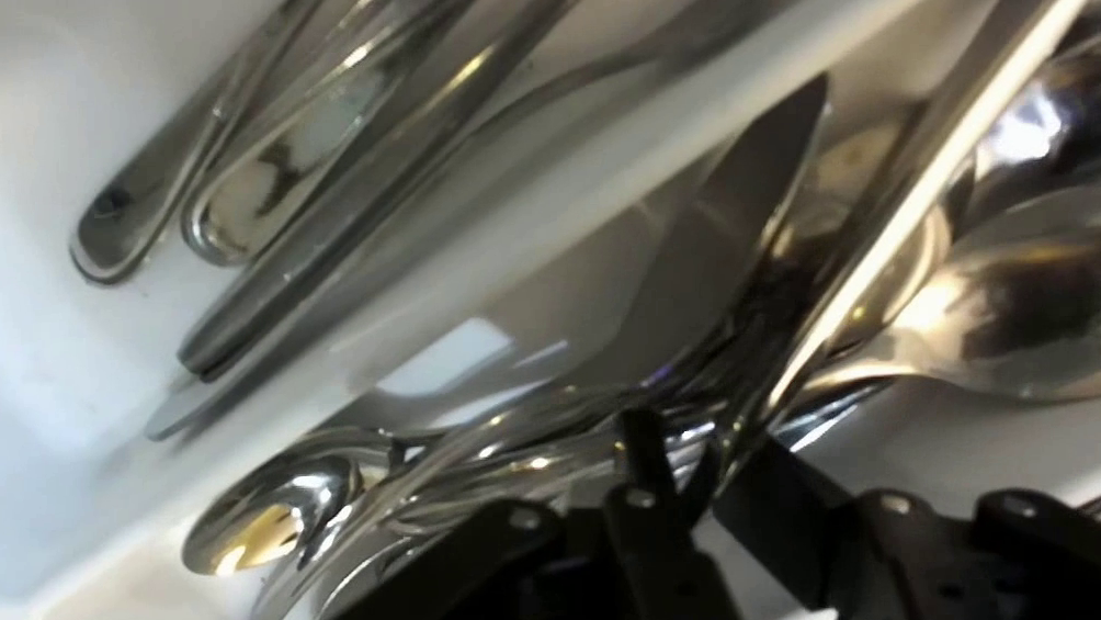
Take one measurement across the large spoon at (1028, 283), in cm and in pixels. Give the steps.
Actual size ≈ 3.7 cm
Edges: (1015, 209), (1049, 400)
Size in pixels = √((1049 - 1015)² + (400 - 209)²) = 194 px
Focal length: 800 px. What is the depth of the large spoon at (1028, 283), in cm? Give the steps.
Distance = focal length · actual size / size in pixels = 800 · 3.7 / 194 = 15.3 cm
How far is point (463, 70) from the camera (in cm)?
15.7
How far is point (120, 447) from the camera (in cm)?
20.4
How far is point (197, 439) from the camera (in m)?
0.179
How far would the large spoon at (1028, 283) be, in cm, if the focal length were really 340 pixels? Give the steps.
Distance = focal length · actual size / size in pixels = 340 · 3.7 / 194 = 6.5 cm
